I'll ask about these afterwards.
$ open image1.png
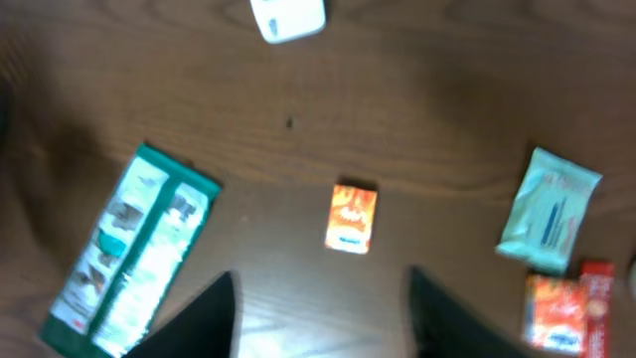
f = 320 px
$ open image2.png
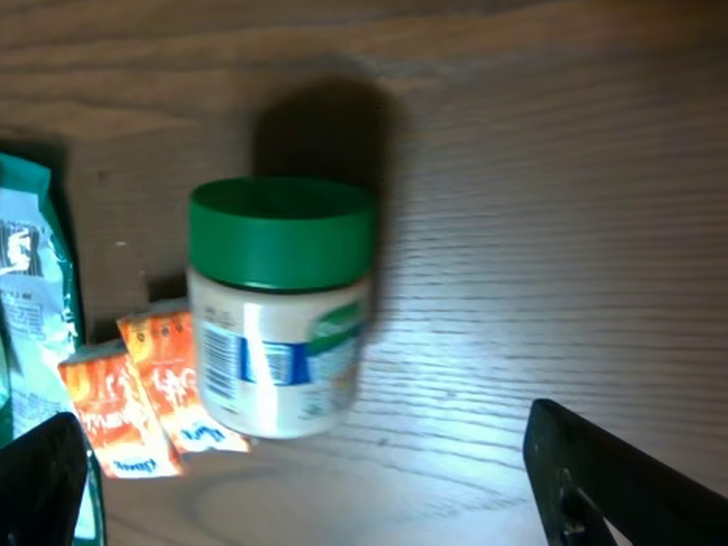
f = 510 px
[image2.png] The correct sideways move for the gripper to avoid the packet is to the right.
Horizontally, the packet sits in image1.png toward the right.
